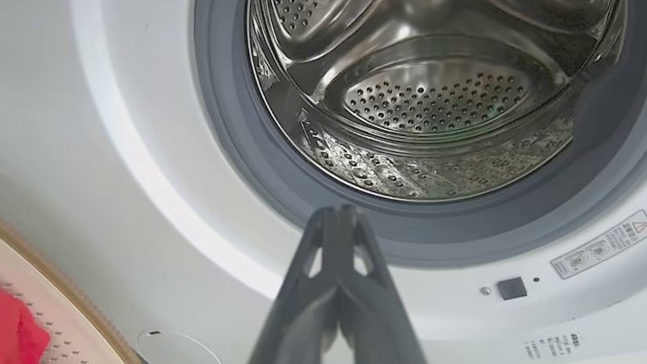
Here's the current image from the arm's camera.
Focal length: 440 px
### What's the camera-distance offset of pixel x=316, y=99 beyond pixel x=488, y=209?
367 mm

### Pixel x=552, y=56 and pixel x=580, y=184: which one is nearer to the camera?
pixel x=580, y=184

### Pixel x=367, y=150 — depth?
750 mm

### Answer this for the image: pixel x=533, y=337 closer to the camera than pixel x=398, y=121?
yes

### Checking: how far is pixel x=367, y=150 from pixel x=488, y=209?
371 mm

